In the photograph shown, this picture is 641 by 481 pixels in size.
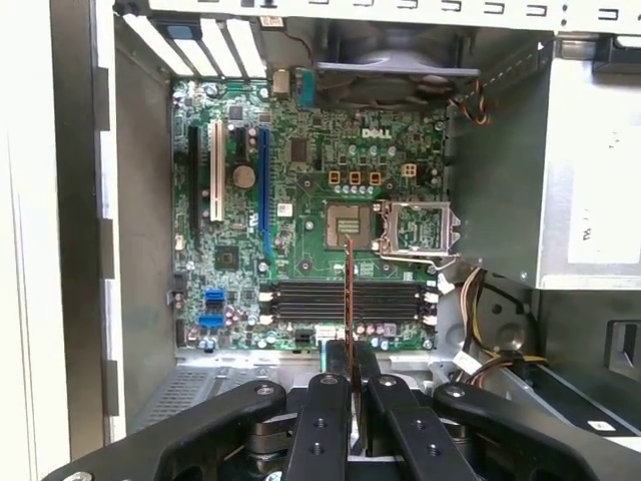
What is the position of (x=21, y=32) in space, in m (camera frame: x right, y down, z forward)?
(-0.266, -0.189, 0.348)

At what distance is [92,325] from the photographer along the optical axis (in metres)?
0.208

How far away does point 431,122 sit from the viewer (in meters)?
0.358

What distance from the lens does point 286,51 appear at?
27.8 cm

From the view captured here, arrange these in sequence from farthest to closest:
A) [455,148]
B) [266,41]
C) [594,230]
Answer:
[455,148] → [266,41] → [594,230]

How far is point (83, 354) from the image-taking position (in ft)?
0.683

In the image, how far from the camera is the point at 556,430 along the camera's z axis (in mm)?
91

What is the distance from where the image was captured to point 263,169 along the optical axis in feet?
1.146

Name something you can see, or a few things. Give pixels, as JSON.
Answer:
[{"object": "ram", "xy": [349, 290]}]

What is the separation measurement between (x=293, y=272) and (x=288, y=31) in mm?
205

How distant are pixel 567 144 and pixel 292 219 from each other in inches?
8.64

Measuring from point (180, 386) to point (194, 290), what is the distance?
3.32 inches

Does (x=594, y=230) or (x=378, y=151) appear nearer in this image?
(x=594, y=230)

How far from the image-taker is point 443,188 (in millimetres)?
367

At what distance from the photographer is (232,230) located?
36.0 centimetres

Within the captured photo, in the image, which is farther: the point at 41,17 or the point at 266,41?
the point at 41,17

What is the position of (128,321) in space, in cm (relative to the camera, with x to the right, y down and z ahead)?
(-13.6, 5.3, 27.7)

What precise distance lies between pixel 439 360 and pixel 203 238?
25.5 centimetres
